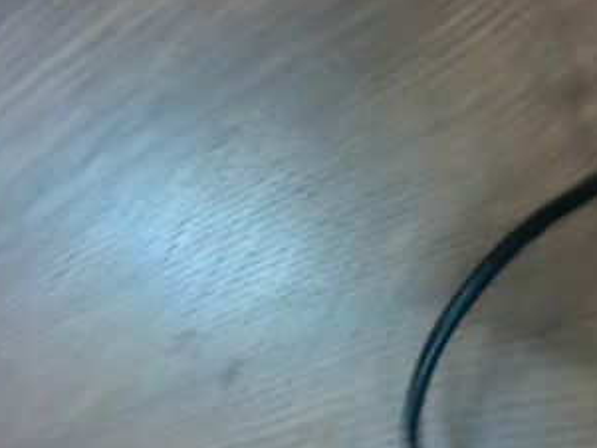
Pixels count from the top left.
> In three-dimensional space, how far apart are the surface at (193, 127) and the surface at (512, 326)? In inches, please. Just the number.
3.3
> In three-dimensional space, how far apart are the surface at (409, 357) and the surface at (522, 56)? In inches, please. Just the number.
2.7
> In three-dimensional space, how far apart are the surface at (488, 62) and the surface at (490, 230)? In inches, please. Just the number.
1.3
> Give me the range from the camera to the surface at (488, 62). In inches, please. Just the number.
4.7
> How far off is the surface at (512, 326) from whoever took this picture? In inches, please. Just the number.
5.0
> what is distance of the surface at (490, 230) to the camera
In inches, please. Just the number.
5.0
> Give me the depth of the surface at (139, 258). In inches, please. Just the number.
6.8
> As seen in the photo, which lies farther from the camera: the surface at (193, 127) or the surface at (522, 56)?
surface at (193, 127)
